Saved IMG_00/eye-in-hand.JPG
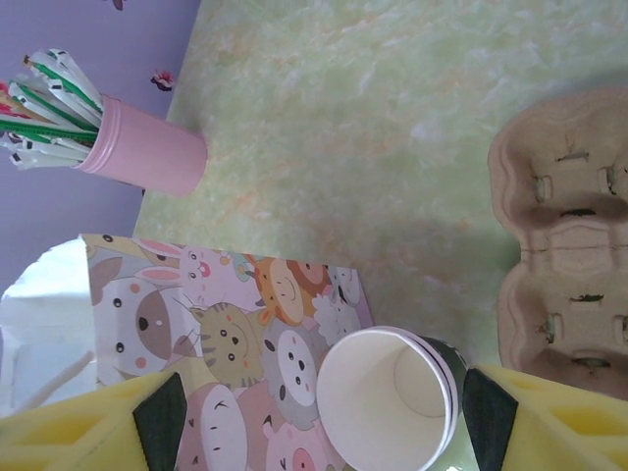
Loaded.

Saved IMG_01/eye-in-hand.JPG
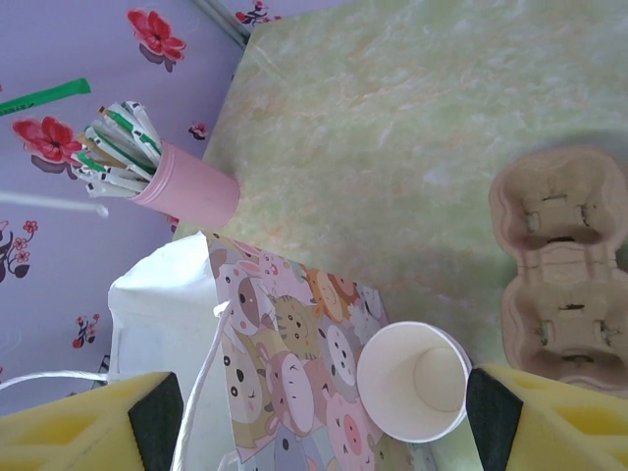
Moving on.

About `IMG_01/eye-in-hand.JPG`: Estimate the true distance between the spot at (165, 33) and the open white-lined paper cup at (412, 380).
Close to 74.9 cm.
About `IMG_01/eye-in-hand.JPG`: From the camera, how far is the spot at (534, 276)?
Estimated at 33.8 cm.
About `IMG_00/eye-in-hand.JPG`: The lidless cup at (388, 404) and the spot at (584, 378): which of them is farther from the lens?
The lidless cup at (388, 404) is deeper.
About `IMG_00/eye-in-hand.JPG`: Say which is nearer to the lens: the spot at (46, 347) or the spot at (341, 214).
The spot at (46, 347) is nearer the lens.
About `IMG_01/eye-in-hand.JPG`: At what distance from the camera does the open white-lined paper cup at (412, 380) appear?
Maybe 38.7 cm.
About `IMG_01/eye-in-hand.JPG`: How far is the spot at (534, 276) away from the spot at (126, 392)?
Best guess: 34.9 cm.
